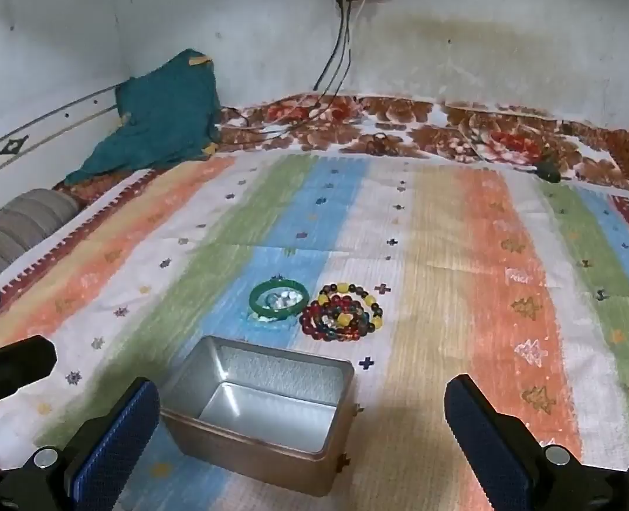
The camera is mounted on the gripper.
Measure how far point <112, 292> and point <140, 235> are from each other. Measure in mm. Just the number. 165
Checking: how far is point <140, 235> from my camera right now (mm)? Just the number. 616
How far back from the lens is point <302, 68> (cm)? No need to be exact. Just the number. 107
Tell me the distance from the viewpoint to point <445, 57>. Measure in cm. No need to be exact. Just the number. 91
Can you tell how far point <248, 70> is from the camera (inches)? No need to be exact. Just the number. 44
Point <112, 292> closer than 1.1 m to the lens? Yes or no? Yes.
